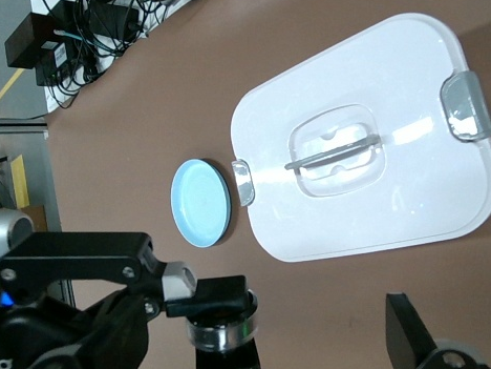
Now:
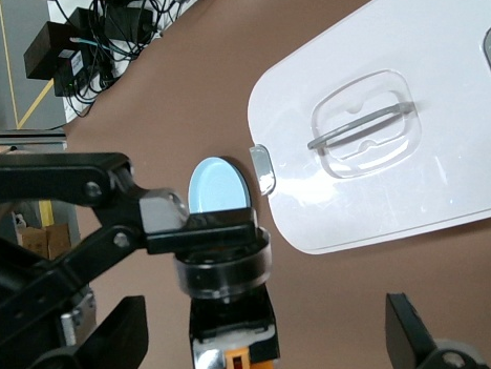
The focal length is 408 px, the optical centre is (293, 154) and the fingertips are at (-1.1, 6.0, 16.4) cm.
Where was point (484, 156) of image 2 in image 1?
[436, 188]
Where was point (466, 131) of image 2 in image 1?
[422, 166]
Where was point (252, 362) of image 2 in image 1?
out of view
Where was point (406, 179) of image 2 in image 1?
[370, 203]
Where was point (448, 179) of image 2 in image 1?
[406, 206]
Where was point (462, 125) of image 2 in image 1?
[419, 160]
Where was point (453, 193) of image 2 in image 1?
[410, 219]
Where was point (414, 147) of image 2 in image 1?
[378, 176]
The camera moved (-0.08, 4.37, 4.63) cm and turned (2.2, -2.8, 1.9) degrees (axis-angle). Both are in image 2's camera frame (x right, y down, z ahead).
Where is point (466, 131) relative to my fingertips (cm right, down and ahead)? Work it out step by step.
Same point in image 1: (422, 166)
Lens distortion: small
Corrected for the turn = (422, 166) rotated by (-2.2, 2.8, -1.9) degrees = (445, 177)
Parallax in y = 177 − 131 = 46 px
Pixels from centre = 177 − 154 = 23 px
Depth = (focal length × move down − pixels from centre × move ahead) / parallax = (408 × 4.37 − 23 × 4.63) / 46 = (1782.96 − 106.49) / 46 = 1676.47 / 46 = 36.4 cm
Right of the camera = (x − centre x) × depth / focal length = (466 − 293) × 36.4 / 408 = 15.4 cm
Down from the camera = (y − centre y) × depth / focal length = (131 − 154) × 36.4 / 408 = -2.1 cm
Offset = (right, down, depth) − fingertips = (15.4, -2.1, 36.4) − (-1.1, 6.0, 16.4) = (16.5, -8.1, 20.0) cm
Between the fingers? no
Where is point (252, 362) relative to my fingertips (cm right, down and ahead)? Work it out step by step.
Same point in image 1: out of view, so can't triangulate
Estimated depth ≈ 15.3 cm
Right of the camera = (x − centre x) × depth / focal length = (252 − 293) × 15.3 / 408 = -1.5 cm
Down from the camera = (y − centre y) × depth / focal length = (362 − 154) × 15.3 / 408 = 7.8 cm
Offset = (right, down, depth) − fingertips = (-1.5, 7.8, 15.3) − (-1.1, 6.0, 16.4) = (-0.4, 1.8, -1.1) cm
Between the fingers? maybe
